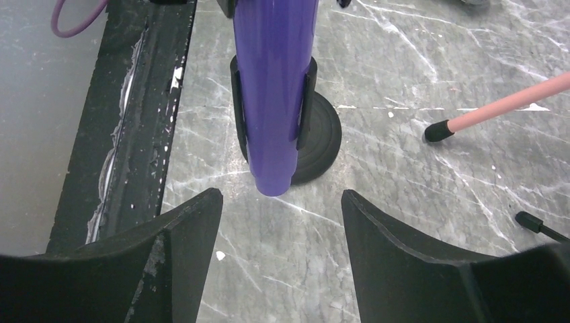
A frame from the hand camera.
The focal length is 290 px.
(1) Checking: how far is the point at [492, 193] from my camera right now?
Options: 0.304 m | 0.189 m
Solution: 0.304 m
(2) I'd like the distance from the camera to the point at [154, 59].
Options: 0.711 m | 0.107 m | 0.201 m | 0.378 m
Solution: 0.378 m
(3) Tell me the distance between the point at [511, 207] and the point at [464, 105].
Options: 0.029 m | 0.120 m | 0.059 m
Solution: 0.120 m
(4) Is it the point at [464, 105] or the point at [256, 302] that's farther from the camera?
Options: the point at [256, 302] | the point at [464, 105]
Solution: the point at [464, 105]
